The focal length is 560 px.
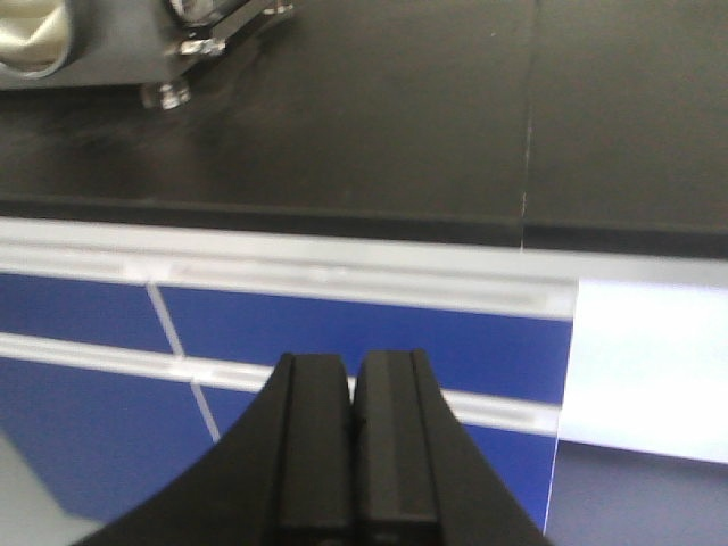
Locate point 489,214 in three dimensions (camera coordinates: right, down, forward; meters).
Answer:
(0.098, -0.024, 0.401)

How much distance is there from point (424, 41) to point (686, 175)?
1.346 feet

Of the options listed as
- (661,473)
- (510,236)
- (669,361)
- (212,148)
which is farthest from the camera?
(661,473)

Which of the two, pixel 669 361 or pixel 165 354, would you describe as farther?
pixel 669 361

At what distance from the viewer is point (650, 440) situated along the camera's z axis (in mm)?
988

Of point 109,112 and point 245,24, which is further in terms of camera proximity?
point 245,24

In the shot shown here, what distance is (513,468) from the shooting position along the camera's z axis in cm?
58.6

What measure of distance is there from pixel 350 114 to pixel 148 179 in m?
0.205

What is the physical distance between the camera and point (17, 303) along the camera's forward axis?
655mm

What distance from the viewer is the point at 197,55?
632 mm

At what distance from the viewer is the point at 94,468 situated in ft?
2.773

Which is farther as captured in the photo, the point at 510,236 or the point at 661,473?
the point at 661,473

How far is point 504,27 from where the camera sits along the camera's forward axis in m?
0.727

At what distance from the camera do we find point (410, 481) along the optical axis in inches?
3.14

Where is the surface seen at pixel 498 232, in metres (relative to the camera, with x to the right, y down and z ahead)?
(0.104, -0.011, 0.399)

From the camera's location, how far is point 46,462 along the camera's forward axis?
0.877 metres

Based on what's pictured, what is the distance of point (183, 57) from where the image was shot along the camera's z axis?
2.031ft

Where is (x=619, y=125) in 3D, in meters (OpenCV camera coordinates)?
(0.225, -0.104, 0.476)

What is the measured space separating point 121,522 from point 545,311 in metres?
0.428

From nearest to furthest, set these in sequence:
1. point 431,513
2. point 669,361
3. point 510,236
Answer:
point 431,513
point 510,236
point 669,361

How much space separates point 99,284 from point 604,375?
86.7cm

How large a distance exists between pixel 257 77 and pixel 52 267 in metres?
0.317

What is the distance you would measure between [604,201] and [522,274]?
7.6cm
